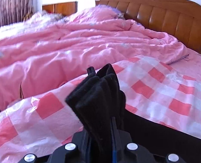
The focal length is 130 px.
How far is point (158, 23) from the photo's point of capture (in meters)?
1.399

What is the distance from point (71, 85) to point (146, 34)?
1136 millimetres

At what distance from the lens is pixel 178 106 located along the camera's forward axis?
0.967 feet

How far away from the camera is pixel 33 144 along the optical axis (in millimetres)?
183

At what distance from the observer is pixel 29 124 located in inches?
8.32

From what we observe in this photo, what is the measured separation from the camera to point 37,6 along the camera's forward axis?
311.3 cm

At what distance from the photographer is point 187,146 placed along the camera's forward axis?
0.179 meters

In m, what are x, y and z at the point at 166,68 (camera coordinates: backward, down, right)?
(-0.475, -0.056, 0.257)

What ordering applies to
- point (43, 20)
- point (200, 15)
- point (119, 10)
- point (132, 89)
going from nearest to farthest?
1. point (132, 89)
2. point (200, 15)
3. point (119, 10)
4. point (43, 20)

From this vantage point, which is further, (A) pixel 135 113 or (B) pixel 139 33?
(B) pixel 139 33

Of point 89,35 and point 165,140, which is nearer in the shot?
point 165,140

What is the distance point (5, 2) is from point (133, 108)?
3.784m

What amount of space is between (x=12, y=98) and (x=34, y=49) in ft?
1.006

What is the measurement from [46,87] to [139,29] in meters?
1.142

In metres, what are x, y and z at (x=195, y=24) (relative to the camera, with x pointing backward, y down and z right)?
(-1.128, -0.661, 1.060)

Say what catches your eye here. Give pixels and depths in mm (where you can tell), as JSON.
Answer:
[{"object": "brown headboard", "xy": [168, 16], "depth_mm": 1308}, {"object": "crumpled pink quilt", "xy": [70, 44], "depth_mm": 686}, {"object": "pants", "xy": [98, 93]}]

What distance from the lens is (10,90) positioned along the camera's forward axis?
1.102ft

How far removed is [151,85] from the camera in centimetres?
36.9
